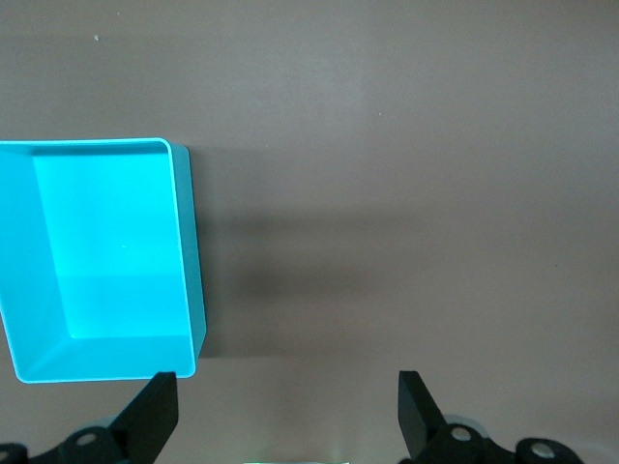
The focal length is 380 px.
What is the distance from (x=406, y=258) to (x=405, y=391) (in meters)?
0.46

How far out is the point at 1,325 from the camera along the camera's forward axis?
1.920 ft

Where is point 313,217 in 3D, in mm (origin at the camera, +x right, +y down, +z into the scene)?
(2, -29, 561)

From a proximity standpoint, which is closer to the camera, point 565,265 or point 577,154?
point 577,154

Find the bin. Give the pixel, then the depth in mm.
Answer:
[106,261], 566 mm

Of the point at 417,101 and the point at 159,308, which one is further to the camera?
the point at 159,308

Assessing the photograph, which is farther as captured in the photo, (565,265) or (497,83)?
(565,265)

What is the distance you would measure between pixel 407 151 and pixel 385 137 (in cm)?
3.8

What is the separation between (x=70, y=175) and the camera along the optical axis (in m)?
0.53

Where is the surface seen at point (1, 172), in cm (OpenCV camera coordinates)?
(-39.0, -8.0, 46.6)

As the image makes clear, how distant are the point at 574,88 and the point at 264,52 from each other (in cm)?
43.5

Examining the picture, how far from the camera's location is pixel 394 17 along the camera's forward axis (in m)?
0.49

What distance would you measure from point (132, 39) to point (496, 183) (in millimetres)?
548

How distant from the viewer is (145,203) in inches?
21.46

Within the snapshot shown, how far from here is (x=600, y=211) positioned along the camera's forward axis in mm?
571

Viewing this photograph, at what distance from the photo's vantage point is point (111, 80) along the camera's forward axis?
1.651ft

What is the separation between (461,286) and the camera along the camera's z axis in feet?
1.96

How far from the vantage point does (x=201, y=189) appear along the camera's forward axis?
1.789 ft
